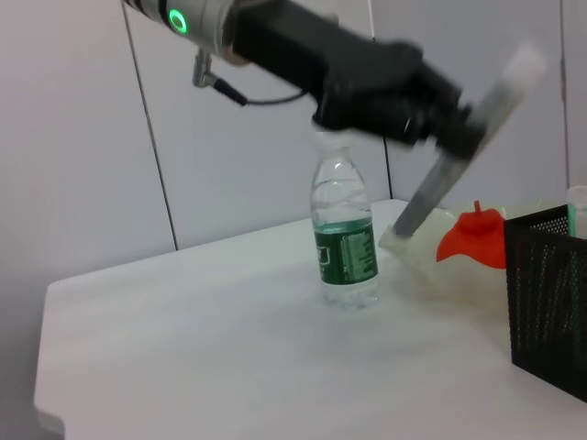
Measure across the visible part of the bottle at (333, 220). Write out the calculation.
Real size ≈ 5.9 cm
Edges: (312, 223), (372, 216)
Apparent size = √((372 − 312)² + (223 − 216)²) = 60 px
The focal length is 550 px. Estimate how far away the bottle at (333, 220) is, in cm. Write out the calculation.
Distance from the camera = focal length × real size ÷ apparent size = 550 × 5.9 ÷ 60 = 54.1 cm
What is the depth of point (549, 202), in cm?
61.6
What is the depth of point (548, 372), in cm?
38.4
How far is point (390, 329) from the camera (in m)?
0.50
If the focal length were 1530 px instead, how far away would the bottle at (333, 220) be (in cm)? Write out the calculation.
Distance from the camera = focal length × real size ÷ apparent size = 1530 × 5.9 ÷ 60 = 150.4 cm
